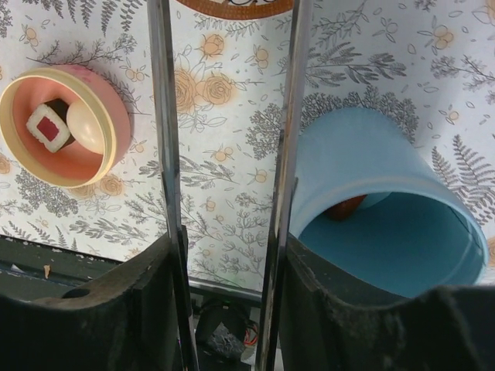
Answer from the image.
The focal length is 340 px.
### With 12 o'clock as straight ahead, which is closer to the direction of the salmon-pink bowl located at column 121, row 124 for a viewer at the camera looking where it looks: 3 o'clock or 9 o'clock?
9 o'clock

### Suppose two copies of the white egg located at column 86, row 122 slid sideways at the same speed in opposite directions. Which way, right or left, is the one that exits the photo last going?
right

